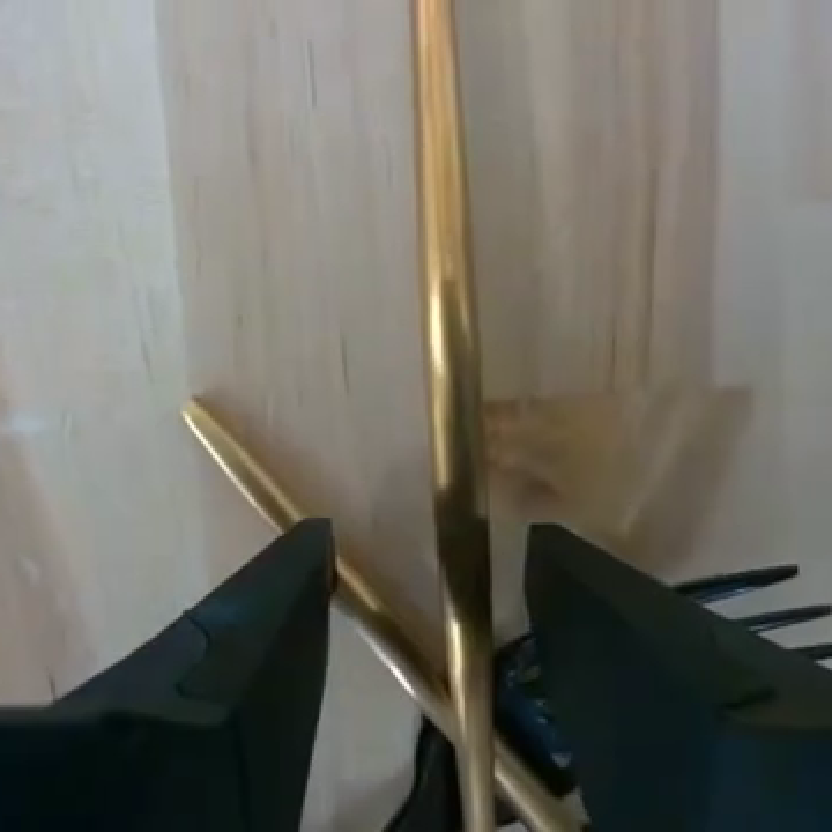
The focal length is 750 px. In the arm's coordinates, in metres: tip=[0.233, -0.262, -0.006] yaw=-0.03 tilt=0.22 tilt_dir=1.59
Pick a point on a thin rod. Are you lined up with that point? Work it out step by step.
Thin rod: at (403, 650)
Going straight down, the gripper lands at: (429, 553)
Gap right in the image: about -0.004 m
Gap up in the image: about -0.013 m
Image right, in the arm's axes = (cos(yaw), sin(yaw)) = (cos(-0.03), sin(-0.03)) = (1.000, -0.030)
Image up, in the arm's axes = (-sin(yaw), cos(yaw)) = (0.030, 1.000)
Move = gap right * image right + gap up * image up = -0.004 * (1.000, -0.030) + (-0.013) * (0.030, 1.000) = (-0.004, -0.013) m
Goal = tip + move = (0.233, -0.262) + (-0.004, -0.013) = (0.229, -0.275) m
Length of the move = sqrt((-0.004)^2 + (-0.013)^2) = 0.014 m
Lined up (within 0.02 m)? 0.014 < 0.02, so yes
